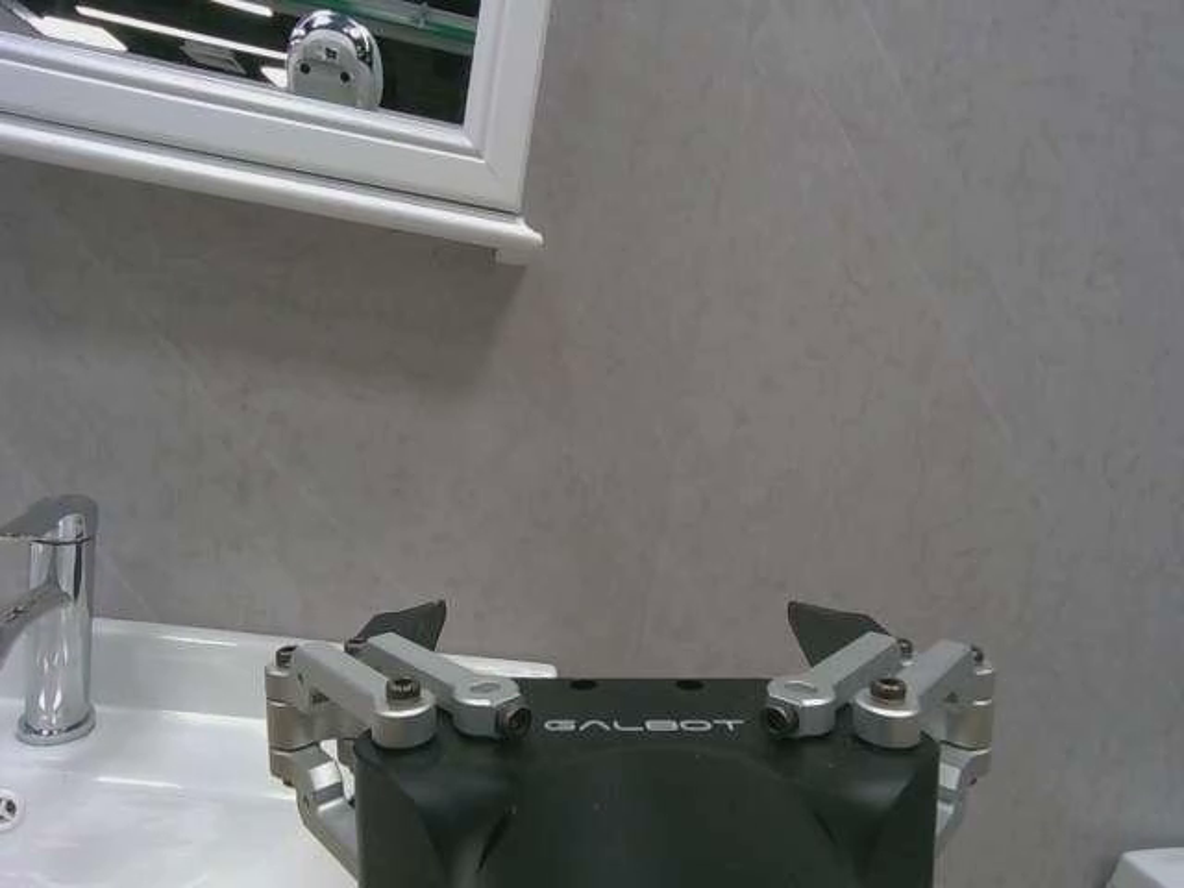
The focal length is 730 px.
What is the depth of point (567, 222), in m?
0.648
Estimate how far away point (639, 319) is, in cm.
67.4
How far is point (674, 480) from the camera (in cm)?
70.5
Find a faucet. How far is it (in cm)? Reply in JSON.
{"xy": [60, 526], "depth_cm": 52.9}
